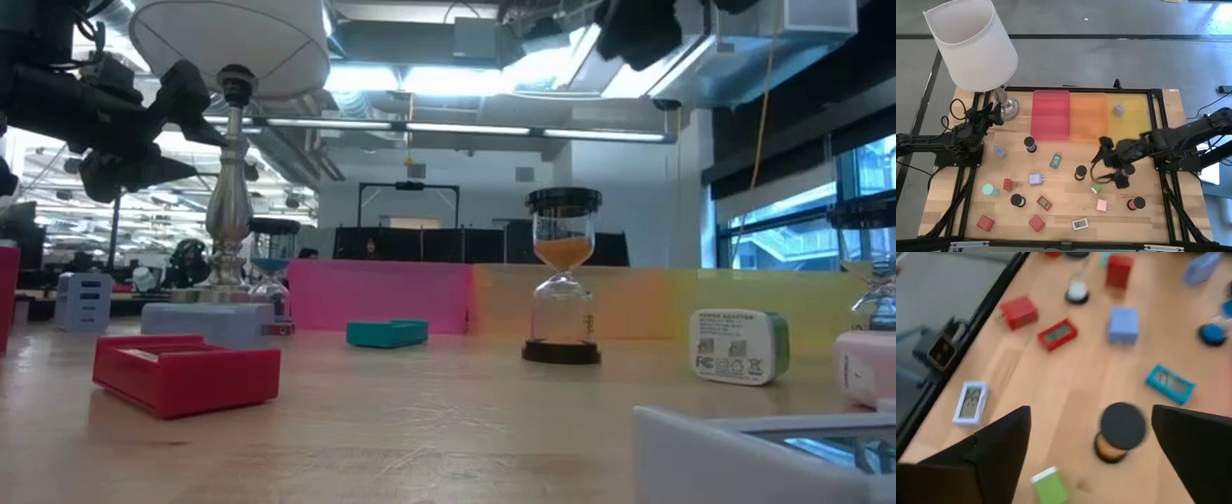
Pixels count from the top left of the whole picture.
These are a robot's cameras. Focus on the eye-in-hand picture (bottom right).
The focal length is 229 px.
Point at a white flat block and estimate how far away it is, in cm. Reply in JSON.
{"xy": [970, 402], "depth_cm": 32.5}
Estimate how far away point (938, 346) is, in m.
0.33
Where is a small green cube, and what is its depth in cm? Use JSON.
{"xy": [1049, 483], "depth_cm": 25.5}
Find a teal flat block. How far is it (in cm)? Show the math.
Position in the image: (1170, 383)
Opposite edges: (1151, 372), (1189, 396)
Apparent size = √((1189 - 1151)² + (396 - 372)²) = 45 px
Physical size ≈ 6.3 cm
Distance from the camera = focal length · physical size / apparent size = 229 · 6.3 / 45 = 32.1 cm
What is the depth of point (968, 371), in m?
0.37
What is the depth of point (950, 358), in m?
0.36
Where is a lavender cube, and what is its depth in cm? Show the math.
Position in the image: (1123, 324)
Opposite edges: (1122, 344), (1123, 308)
Apparent size = √((1123 - 1122)² + (344 - 308)²) = 36 px
Physical size ≈ 6.2 cm
Distance from the camera = focal length · physical size / apparent size = 229 · 6.2 / 36 = 39.4 cm
